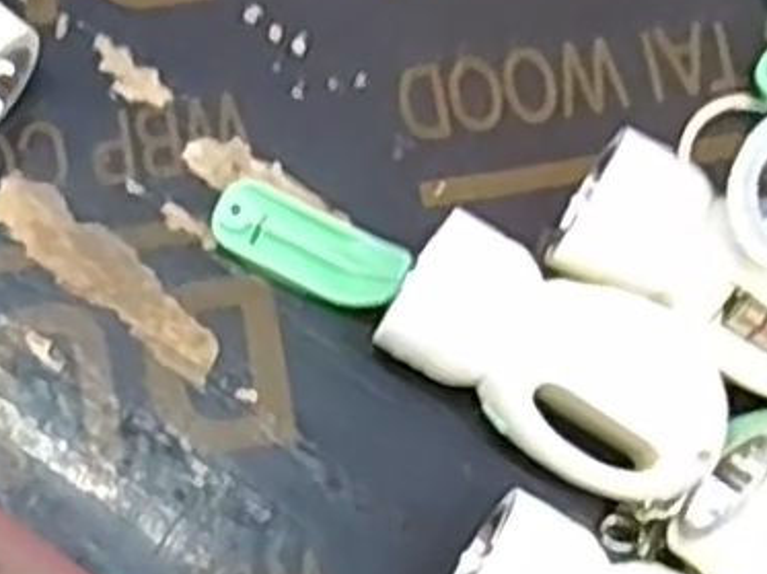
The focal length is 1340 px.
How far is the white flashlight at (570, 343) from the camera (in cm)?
25.8
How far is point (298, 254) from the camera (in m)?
0.270
